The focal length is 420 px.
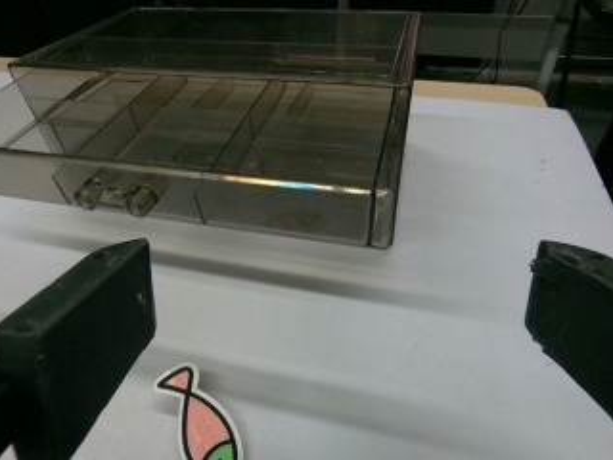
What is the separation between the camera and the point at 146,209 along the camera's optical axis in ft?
0.568

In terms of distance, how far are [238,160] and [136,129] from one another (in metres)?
0.072

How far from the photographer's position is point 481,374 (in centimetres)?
19.7

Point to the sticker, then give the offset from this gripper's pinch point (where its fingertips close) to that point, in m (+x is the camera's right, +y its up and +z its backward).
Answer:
(202,422), offset (-0.054, -0.079, -0.071)

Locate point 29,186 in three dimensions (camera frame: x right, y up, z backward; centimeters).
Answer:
(-13.3, 2.1, -19.7)

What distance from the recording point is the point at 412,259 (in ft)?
0.836

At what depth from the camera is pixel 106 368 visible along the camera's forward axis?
0.072 meters

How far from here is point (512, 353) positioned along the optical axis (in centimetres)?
20.5

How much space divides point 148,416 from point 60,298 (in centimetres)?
14.6

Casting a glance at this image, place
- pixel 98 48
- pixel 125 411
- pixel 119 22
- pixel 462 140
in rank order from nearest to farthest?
pixel 125 411 < pixel 98 48 < pixel 119 22 < pixel 462 140

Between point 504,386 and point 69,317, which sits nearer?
point 69,317

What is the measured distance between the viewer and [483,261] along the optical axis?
0.823 ft

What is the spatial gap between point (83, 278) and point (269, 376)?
0.475ft

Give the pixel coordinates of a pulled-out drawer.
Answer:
(156, 160)

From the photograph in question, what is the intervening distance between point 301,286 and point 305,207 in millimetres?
91

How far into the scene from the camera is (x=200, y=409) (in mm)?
188

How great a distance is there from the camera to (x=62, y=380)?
61 mm

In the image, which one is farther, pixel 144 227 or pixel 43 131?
pixel 144 227

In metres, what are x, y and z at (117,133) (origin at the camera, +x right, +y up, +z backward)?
(-0.107, 0.055, -0.235)
